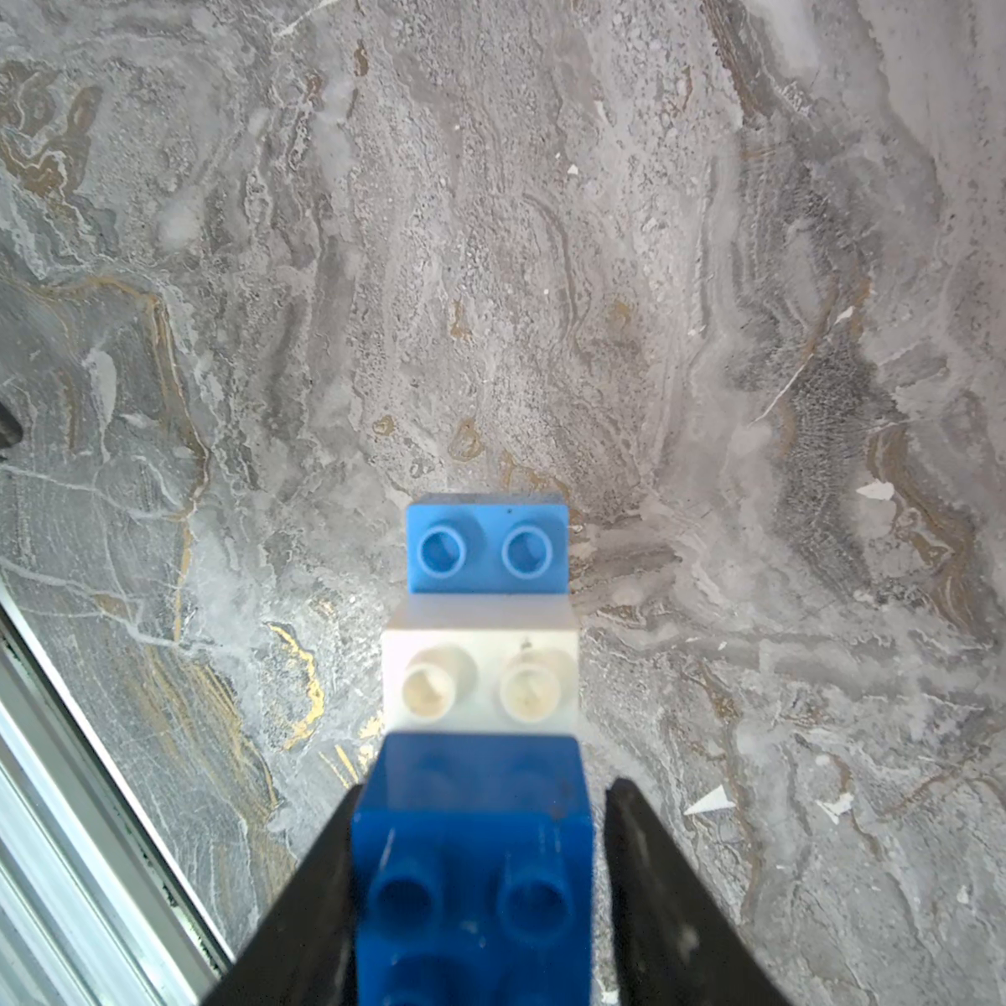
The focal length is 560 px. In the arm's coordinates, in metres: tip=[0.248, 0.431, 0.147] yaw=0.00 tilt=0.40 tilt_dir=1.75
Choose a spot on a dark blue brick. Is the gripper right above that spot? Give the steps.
Dark blue brick: pixel (474, 870)
Spot straight below the gripper: (499, 817)
Offset right in the image ≈ -0.002 m
Offset up in the image ≈ 0.006 m (measured in the arm's xy plane; from this camera angle, the point appears below the landing spot)
Image right, in the arm's axes = (cos(yaw), sin(yaw)) = (cos(0.00), sin(0.00)) = (1.000, 0.000)
Image up, in the arm's axes = (-sin(yaw), cos(yaw)) = (0.000, 1.000)
Move = offset right × image right + offset up × image up = -0.002 × (1.000, 0.000) + 0.006 × (0.000, 1.000) = (-0.002, 0.006) m
Goal = tip + move = (0.248, 0.431) + (-0.002, 0.006) = (0.246, 0.437) m
Length of the move = √((-0.002)² + 0.006²) = 0.006 m
Lined up (within 0.02 m)? 0.006 < 0.02, so yes
